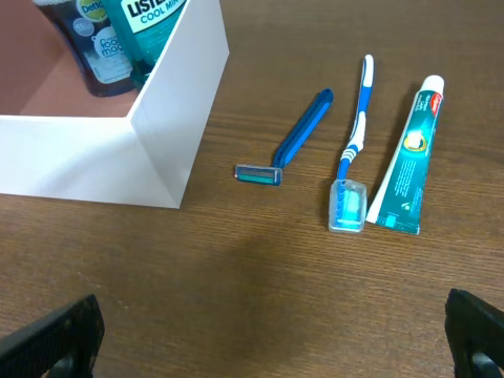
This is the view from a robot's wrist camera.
How far in front of the tool tip does the blue-and-white toothbrush at pixel (348,200) sit along the tool axis, ignoring sideways offset? No need to be exact. Answer: 137 millimetres.
How far in front of the tool tip does the blue razor at pixel (250,173) sit along the tool axis, ignoring sideways offset? No need to be exact. Answer: 170 millimetres.
gripper has to go right for the blue razor at pixel (250,173)? Answer: No.
Is the blue-and-white toothbrush at pixel (348,200) left or right of the robot hand? Answer: Right.
